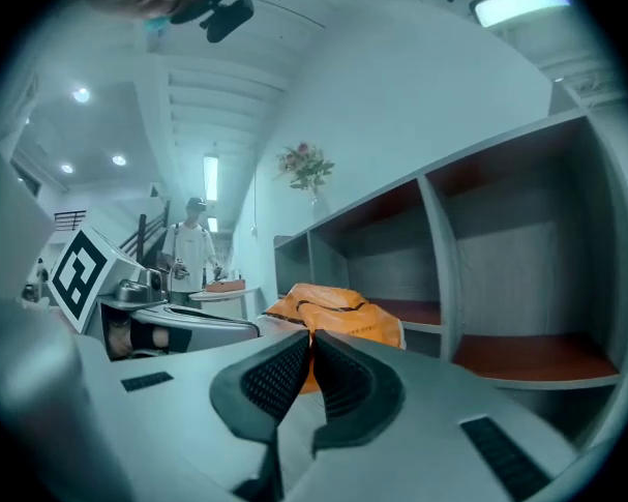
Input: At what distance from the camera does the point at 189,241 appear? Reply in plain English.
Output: Along the camera's viewing axis, the point at 189,241 is 135.7 centimetres out.
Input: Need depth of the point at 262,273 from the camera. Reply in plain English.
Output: The camera is separated from the point at 262,273 by 139.3 centimetres.
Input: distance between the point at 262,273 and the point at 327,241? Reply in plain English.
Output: The actual distance between the point at 262,273 and the point at 327,241 is close to 108.8 centimetres.
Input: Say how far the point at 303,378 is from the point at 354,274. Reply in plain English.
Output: Measured point to point, the point at 303,378 and the point at 354,274 are 39.7 centimetres apart.
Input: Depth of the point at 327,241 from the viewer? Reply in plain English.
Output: The camera is separated from the point at 327,241 by 46.5 centimetres.
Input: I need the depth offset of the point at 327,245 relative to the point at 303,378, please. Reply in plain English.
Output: Seen from the camera, the point at 327,245 lies further off than the point at 303,378 by about 37.0 centimetres.
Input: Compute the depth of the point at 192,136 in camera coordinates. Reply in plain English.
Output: The distance from the camera to the point at 192,136 comes out to 145.5 centimetres.
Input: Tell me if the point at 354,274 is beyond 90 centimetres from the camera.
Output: no
